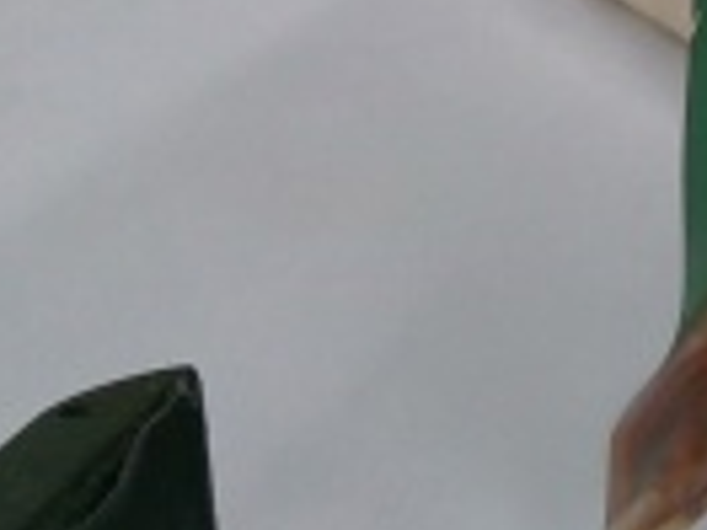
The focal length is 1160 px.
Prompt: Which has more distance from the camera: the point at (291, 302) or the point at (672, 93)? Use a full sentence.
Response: Measured from the camera, the farther of the point at (672, 93) and the point at (291, 302) is the point at (672, 93).

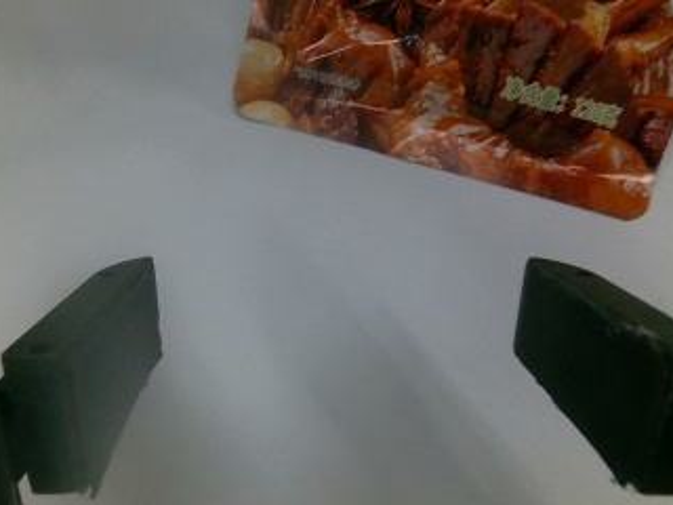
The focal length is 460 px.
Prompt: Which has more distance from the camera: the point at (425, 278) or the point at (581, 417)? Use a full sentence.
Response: Measured from the camera, the farther of the point at (581, 417) and the point at (425, 278) is the point at (425, 278).

